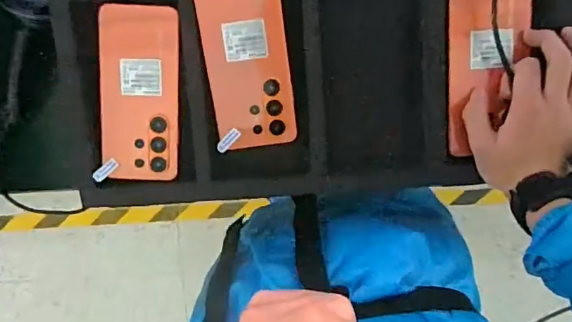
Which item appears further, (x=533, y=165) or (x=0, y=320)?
(x=0, y=320)

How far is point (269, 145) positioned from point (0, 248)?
115.8 centimetres

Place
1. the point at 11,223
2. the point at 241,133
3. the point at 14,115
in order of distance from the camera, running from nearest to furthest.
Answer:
the point at 241,133, the point at 14,115, the point at 11,223

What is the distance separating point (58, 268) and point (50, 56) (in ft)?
3.186

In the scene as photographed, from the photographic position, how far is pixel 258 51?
48.2 cm

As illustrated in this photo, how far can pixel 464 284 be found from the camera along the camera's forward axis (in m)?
0.503

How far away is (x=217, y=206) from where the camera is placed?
139.3 cm

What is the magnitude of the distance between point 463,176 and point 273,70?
0.709ft

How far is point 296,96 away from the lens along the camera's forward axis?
0.502 m

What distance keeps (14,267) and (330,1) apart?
1.253m

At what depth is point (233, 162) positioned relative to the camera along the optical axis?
517 millimetres

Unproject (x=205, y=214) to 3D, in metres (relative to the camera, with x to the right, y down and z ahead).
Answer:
(-0.223, 0.146, 1.389)

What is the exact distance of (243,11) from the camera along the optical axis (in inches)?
18.47

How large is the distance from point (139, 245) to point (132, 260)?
1.90 inches

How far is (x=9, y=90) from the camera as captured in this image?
0.565 m

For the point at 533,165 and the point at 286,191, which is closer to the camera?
the point at 533,165

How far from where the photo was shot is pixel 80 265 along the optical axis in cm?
138.8

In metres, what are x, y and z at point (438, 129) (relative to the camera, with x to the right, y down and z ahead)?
(0.152, -0.031, 0.509)

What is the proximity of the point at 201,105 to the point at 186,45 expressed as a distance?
59 millimetres

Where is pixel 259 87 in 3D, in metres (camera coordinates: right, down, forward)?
(-0.026, -0.071, 0.493)

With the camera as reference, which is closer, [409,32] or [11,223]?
[409,32]

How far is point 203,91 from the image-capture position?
49.6 cm

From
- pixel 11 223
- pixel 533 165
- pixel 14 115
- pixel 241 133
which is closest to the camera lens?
pixel 533 165
